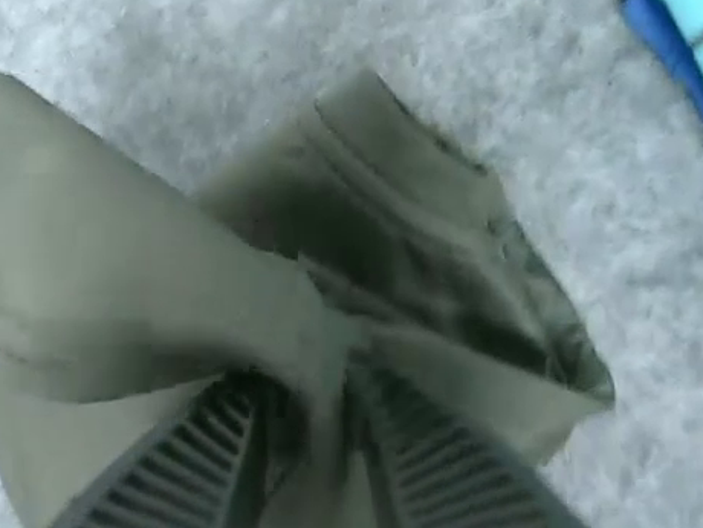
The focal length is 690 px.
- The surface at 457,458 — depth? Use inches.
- 3.9in
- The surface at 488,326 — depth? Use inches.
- 7.7in
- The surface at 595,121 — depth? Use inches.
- 8.7in
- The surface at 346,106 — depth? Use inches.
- 8.4in
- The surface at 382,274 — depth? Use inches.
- 7.9in
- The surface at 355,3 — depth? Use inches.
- 9.0in
